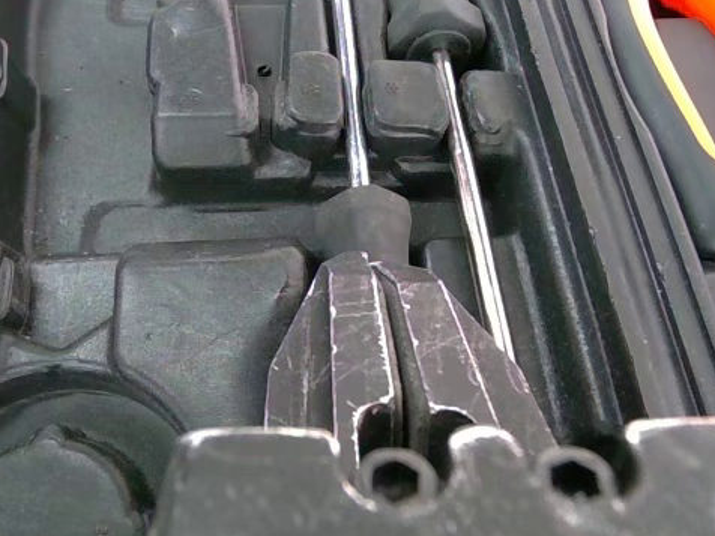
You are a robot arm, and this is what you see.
Q1. Depth to the surface at (589,218), please.
A1. The range from the camera to the surface at (589,218) is 111 mm.

Q2. From where this photo was taken, how far away is the surface at (181,35)?
A2. In camera coordinates, the surface at (181,35) has a depth of 123 mm.

Q3. How far does the surface at (597,120) lie from the point of view of this shot?
A3. The camera sees the surface at (597,120) at a depth of 119 mm.

Q4. Camera-wise, the surface at (406,343) or the surface at (280,6), which is closer?
A4. Comparing how far the surface at (406,343) and the surface at (280,6) are from the camera, the nearer is the surface at (406,343).

Q5. What's the depth of the surface at (138,521) in this frame?
A5. The surface at (138,521) has a depth from the camera of 87 mm.

Q6. At what distance from the camera does the surface at (413,105) appear?
A6. Along the camera's viewing axis, the surface at (413,105) is 120 mm out.

Q7. I need the actual distance from the surface at (406,343) to the surface at (597,120), not the on-screen one.
A7. The surface at (406,343) and the surface at (597,120) are 74 mm apart.

